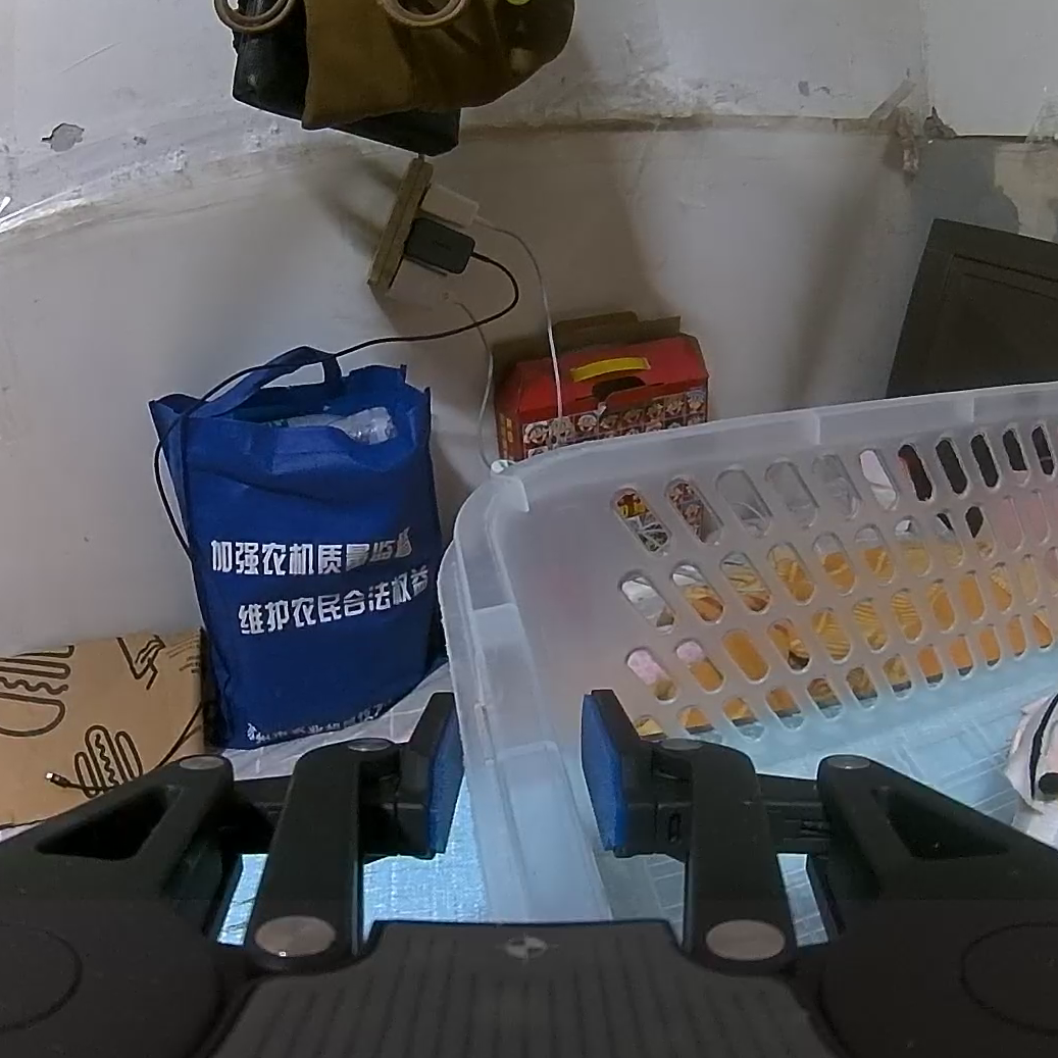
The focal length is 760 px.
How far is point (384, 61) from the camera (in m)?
0.47
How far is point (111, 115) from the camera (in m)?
0.57
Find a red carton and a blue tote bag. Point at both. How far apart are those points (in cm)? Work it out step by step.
Red carton: at (634, 373), depth: about 87.9 cm
Blue tote bag: at (311, 530), depth: about 66.5 cm
Gap across the image: about 37.2 cm
Depth gap = 87.9 - 66.5 = 21.4 cm
Total distance = sqrt(gap across the image^2 + depth gap^2) = sqrt(37.2^2 + 21.4^2) = 42.9 cm
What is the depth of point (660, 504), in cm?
21.6
